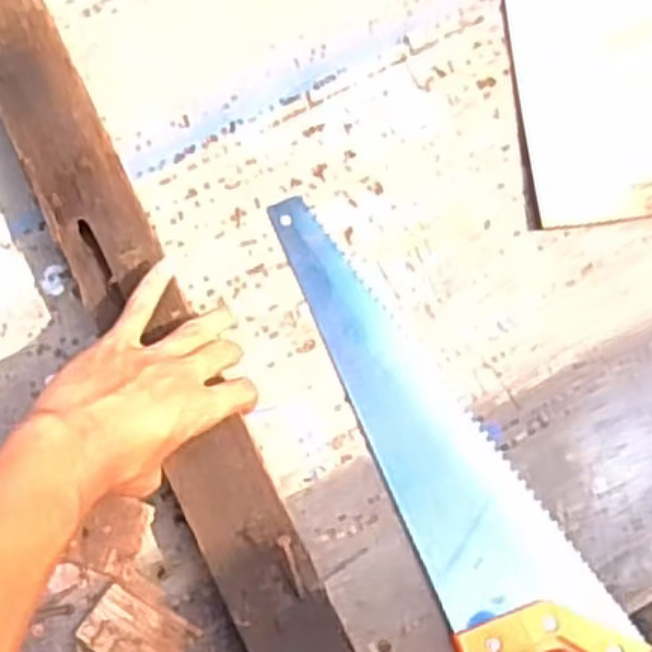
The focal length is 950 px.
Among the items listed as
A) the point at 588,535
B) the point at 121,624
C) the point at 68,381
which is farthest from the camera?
the point at 588,535

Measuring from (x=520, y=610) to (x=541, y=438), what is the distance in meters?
0.114

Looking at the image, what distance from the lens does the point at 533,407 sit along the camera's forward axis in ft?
2.159

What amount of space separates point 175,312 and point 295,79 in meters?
0.210

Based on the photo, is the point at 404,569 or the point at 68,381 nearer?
the point at 68,381

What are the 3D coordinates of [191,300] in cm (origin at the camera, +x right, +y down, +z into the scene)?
(-9.2, -1.7, 64.4)

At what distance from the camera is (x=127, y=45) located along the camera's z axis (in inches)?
26.97

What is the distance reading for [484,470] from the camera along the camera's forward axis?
636 millimetres

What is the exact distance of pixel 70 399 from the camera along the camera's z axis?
480 millimetres

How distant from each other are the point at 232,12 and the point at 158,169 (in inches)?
5.12

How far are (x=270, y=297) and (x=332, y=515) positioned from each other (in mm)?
153

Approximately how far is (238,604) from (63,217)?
26.5 cm

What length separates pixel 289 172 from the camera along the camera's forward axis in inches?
26.66

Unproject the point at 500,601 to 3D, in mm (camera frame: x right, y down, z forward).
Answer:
(110, 177, 617)

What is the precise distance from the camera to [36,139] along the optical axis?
60.6cm

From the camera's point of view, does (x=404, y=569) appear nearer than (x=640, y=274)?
Yes

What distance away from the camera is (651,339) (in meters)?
0.679

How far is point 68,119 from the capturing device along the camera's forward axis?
61.6 centimetres

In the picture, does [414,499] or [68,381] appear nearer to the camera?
[68,381]

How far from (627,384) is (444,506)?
152 mm

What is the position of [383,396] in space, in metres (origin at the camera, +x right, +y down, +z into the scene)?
(0.036, 0.048, 0.642)

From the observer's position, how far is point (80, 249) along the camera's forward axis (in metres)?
0.593

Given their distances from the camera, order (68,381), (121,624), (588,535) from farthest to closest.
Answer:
1. (588,535)
2. (121,624)
3. (68,381)
